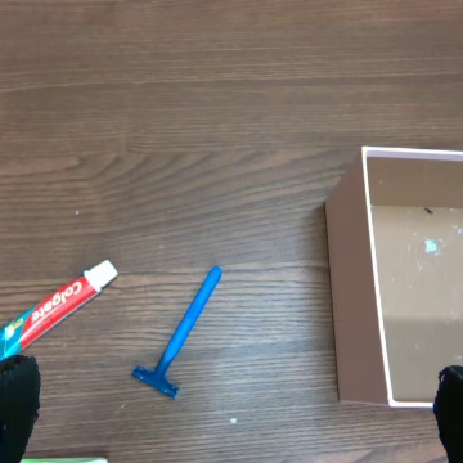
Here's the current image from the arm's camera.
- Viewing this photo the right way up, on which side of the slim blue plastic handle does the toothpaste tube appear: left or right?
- Left
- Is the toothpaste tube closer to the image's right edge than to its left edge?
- No
